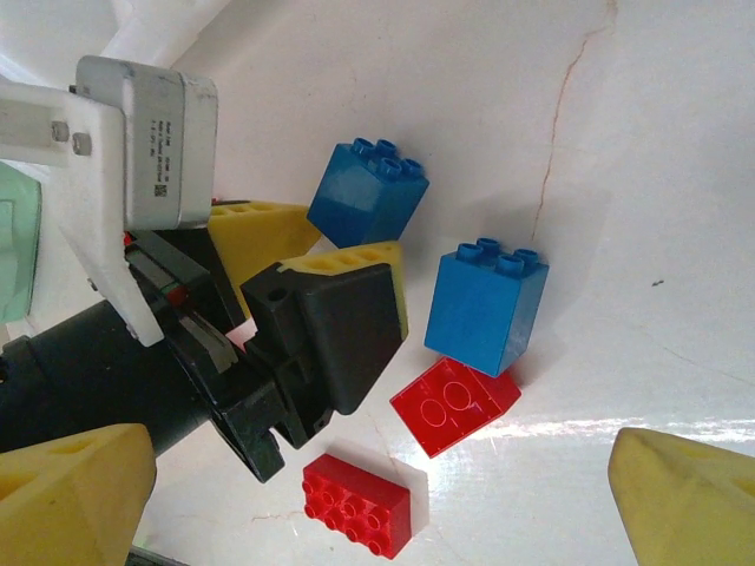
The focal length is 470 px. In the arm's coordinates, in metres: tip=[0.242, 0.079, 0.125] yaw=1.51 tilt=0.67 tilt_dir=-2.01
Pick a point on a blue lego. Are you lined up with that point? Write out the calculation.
Blue lego: pixel (371, 191)
Going straight down, the gripper lands at: (553, 314)
Offset right in the picture ≈ -0.068 m
Offset up in the picture ≈ 0.047 m
Picture right, in the arm's axes = (cos(yaw), sin(yaw)) = (cos(1.51), sin(1.51)) = (0.061, 0.998)
Picture up, in the arm's axes = (-sin(yaw), cos(yaw)) = (-0.998, 0.061)
Move = offset right × picture right + offset up × picture up = -0.068 × (0.061, 0.998) + 0.047 × (-0.998, 0.061) = (-0.051, -0.065) m
Goal = tip + move = (0.242, 0.079) + (-0.051, -0.065) = (0.191, 0.014) m
Distance to move = √((-0.051)² + (-0.065)²) = 0.083 m
Lined up (within 0.02 m)? 0.083 ≥ 0.02, so no
